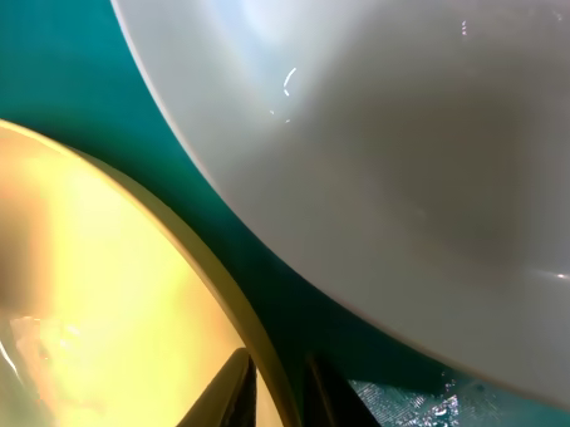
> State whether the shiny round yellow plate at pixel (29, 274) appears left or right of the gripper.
Left
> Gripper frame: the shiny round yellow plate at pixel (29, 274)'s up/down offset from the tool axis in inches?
Up by 0.2 inches
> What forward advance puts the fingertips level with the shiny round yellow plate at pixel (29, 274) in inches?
1.3 inches
